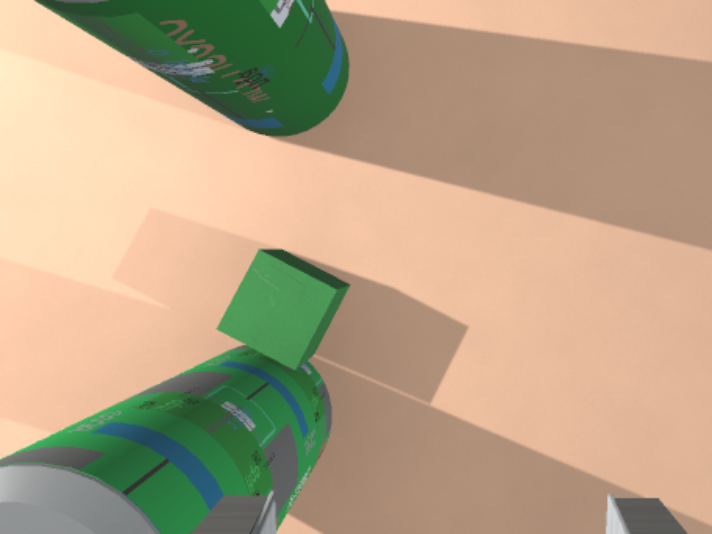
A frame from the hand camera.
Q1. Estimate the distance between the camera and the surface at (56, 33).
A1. 23.5 cm

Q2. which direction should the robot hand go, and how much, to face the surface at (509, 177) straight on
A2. 2.5 cm right, 3.1 cm up

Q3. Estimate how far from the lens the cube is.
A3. 19.9 cm

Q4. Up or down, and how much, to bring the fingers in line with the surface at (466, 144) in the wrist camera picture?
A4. 4.4 cm up

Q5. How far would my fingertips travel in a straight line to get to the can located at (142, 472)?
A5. 5.6 cm

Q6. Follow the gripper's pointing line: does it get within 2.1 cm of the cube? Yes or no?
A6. no

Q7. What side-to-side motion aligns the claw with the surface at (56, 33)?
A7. 15.0 cm left

